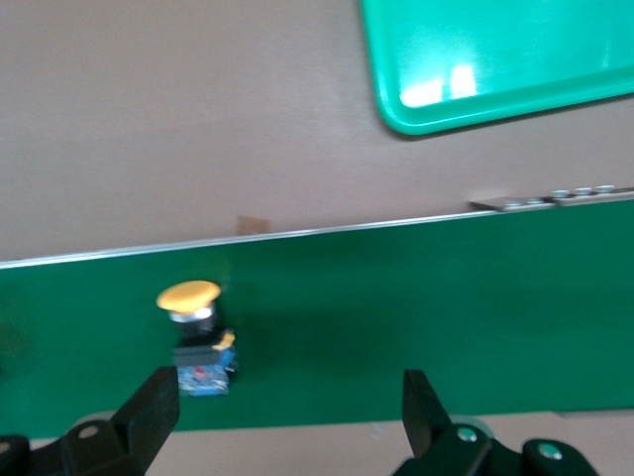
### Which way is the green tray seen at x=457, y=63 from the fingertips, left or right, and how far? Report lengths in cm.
right by 12.2 cm

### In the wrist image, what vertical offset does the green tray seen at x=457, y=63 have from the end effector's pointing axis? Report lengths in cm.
up by 18.2 cm

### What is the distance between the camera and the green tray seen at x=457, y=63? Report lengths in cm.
about 30.3 cm

